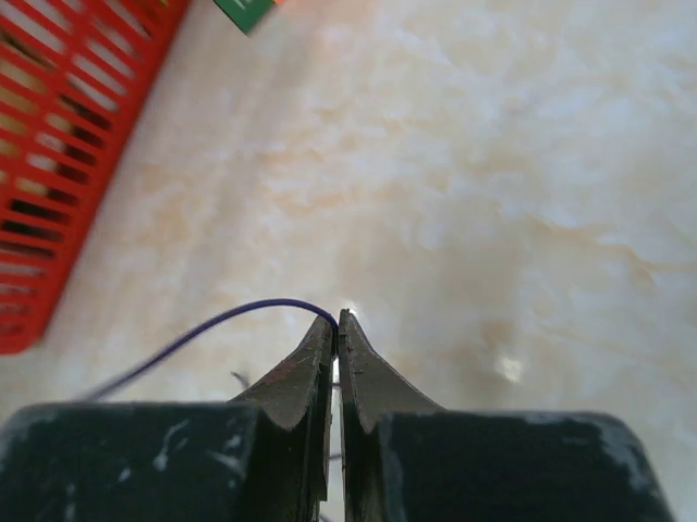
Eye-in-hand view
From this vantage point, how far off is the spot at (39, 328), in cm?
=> Around 31.4cm
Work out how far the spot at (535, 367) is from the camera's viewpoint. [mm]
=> Around 171mm
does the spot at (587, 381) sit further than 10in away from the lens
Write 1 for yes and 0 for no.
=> 0
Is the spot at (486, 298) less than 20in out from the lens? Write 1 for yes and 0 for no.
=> 1
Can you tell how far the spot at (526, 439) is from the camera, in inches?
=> Around 1.3in
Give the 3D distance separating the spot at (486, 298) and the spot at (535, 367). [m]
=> Around 0.034m
